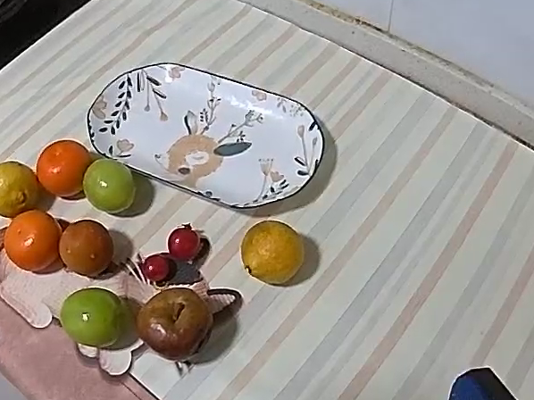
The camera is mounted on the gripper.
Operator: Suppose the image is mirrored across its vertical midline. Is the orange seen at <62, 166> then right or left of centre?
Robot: Right
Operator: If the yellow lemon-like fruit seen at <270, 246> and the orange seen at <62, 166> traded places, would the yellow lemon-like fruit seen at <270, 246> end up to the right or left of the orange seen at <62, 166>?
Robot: Left
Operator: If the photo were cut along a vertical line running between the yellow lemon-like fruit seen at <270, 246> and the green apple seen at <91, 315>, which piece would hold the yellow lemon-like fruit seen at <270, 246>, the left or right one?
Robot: Right
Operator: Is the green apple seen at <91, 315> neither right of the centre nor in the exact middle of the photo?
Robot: Yes
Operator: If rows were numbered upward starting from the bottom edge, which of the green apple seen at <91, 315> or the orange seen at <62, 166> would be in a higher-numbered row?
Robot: The orange
